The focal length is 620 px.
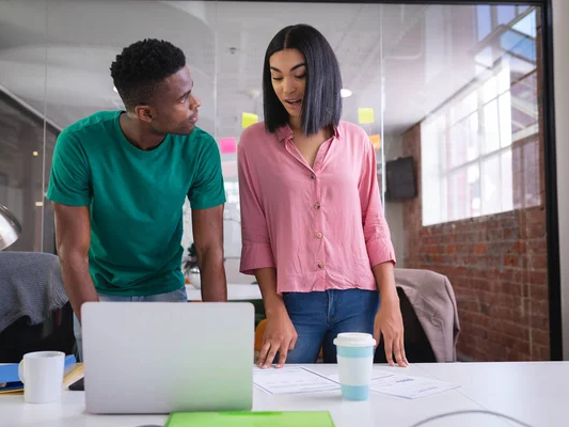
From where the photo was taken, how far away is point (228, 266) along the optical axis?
3.76 metres

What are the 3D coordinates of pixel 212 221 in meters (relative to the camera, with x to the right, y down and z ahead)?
(-0.19, 0.02, 1.69)

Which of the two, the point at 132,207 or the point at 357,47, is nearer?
the point at 132,207

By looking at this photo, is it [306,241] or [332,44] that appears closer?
[306,241]

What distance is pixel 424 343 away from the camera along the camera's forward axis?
8.07 ft

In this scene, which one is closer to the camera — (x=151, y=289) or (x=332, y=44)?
(x=151, y=289)

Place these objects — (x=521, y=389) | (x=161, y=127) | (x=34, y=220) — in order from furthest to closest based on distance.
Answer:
(x=34, y=220) > (x=161, y=127) > (x=521, y=389)

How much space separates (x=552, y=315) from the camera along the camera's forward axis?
3639 millimetres

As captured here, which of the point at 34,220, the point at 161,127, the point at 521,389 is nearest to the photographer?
the point at 521,389

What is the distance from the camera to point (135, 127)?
1646 millimetres

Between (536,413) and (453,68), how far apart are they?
310 centimetres

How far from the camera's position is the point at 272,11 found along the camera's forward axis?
3777 millimetres

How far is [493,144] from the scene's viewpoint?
3796mm

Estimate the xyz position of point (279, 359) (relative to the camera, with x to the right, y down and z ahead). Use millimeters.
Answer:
(-14, 367, 1567)

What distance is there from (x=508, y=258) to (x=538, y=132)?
767mm

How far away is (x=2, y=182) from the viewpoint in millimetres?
3607

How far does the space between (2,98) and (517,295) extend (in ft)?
10.6

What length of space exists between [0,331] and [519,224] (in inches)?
113

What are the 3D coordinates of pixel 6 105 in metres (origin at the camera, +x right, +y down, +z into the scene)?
(-1.63, -0.64, 3.61)

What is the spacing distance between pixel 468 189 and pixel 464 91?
0.61 meters

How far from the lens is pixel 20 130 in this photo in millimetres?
3617

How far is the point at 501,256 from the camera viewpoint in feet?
12.3

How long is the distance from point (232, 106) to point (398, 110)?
1014mm
